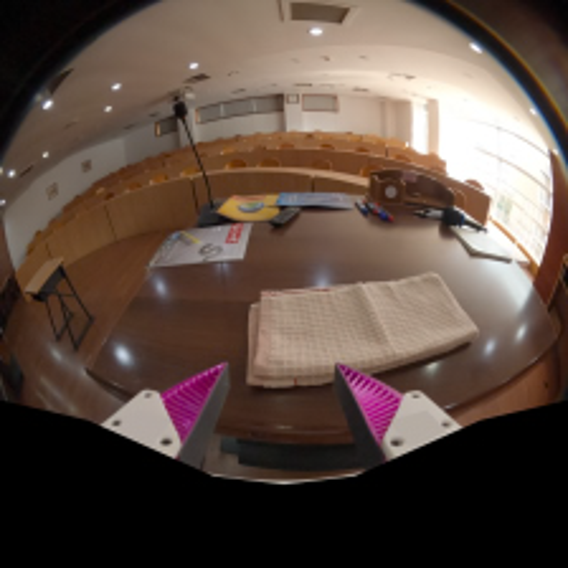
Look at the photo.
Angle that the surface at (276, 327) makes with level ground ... 7°
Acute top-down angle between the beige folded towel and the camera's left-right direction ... 5°
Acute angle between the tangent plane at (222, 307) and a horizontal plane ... 0°
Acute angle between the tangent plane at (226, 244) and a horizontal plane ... 2°
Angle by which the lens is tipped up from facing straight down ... 51°
